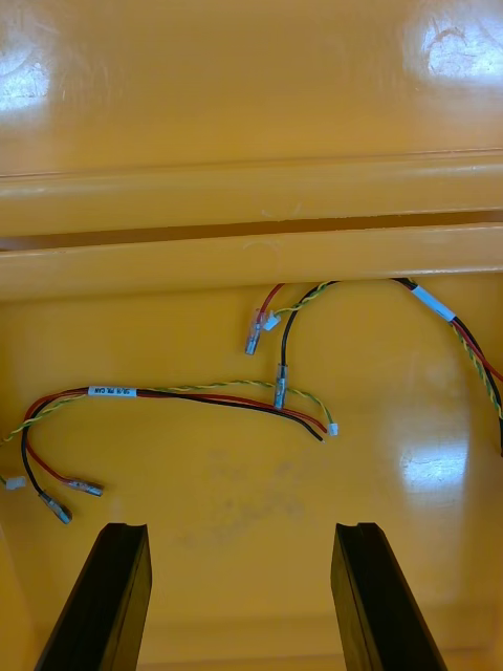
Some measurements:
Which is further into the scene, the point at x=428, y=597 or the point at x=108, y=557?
The point at x=428, y=597
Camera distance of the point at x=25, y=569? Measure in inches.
~9.6 inches
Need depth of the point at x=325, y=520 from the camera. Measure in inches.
~9.3 inches
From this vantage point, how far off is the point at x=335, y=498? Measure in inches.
~9.1 inches
